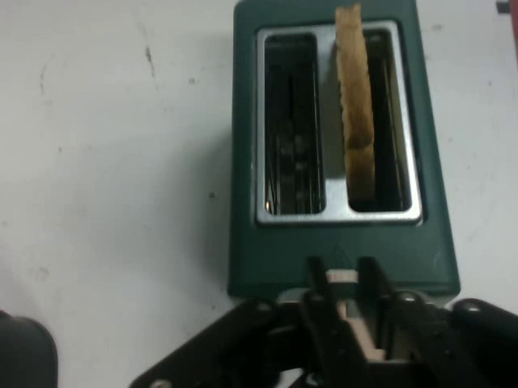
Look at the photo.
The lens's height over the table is 43.1 centimeters.
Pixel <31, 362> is 4.6 centimeters above the table.
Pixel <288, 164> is 8.4 centimeters above the table.
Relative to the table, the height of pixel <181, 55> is 0.0 centimeters.
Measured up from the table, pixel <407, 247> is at 16.6 centimeters.
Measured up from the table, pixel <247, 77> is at 16.3 centimeters.
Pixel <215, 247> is 0.0 centimeters above the table.
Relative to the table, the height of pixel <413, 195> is 16.5 centimeters.
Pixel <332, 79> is 16.7 centimeters above the table.
